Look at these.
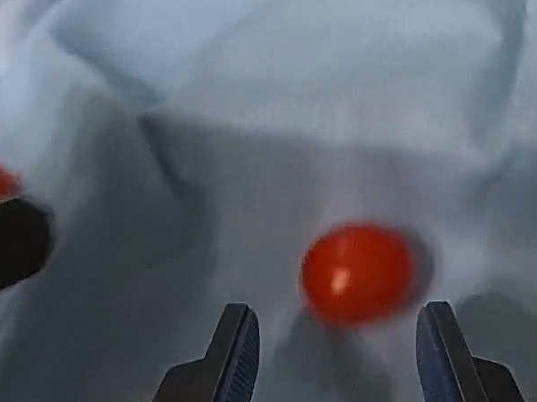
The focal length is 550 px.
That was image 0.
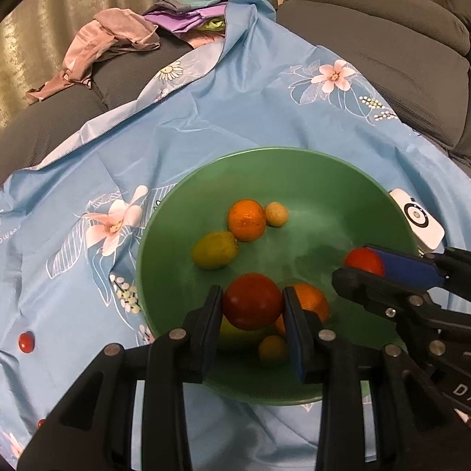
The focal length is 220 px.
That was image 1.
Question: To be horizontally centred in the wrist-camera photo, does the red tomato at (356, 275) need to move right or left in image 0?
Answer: left

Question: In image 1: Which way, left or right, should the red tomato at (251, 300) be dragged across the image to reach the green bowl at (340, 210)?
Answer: right

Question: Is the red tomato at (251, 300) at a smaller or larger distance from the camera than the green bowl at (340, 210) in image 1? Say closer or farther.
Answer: closer

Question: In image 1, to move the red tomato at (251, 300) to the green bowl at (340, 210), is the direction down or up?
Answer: up

